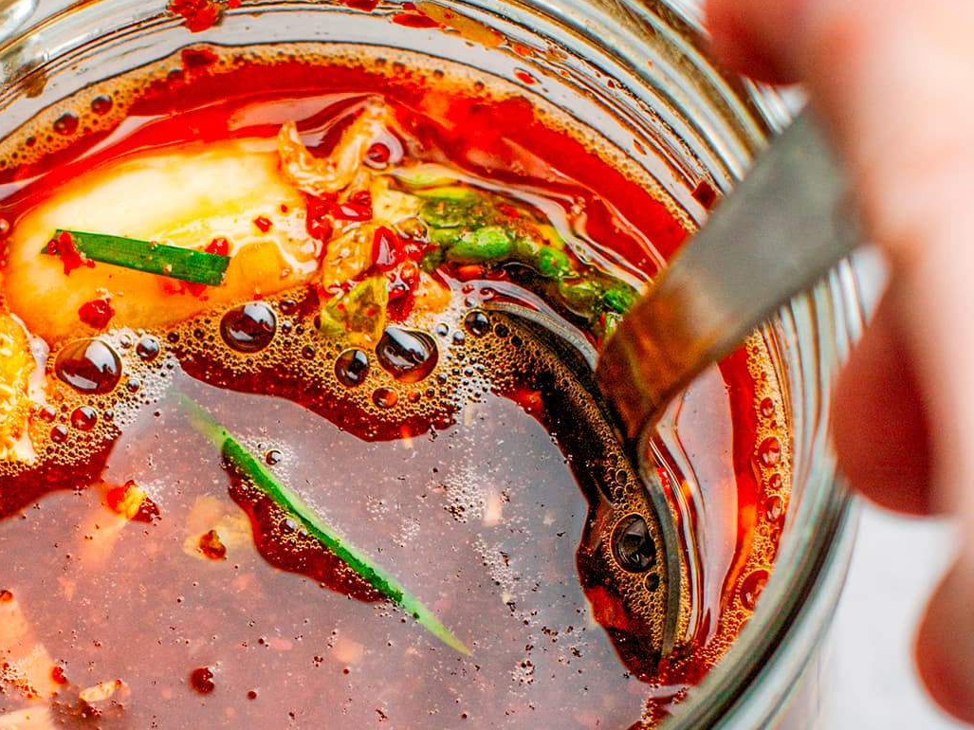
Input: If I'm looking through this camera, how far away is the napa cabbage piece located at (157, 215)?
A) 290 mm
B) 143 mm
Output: A
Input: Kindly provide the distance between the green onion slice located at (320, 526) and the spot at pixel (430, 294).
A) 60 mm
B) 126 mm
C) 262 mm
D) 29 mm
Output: D
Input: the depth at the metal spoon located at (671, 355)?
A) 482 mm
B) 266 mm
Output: B
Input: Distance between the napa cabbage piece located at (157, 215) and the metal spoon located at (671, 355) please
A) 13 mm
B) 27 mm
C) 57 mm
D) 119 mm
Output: C
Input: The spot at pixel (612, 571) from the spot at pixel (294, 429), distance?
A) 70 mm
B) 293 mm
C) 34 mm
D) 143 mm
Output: C
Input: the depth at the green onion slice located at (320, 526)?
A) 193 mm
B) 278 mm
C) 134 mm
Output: B
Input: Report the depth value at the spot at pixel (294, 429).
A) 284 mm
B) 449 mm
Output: A
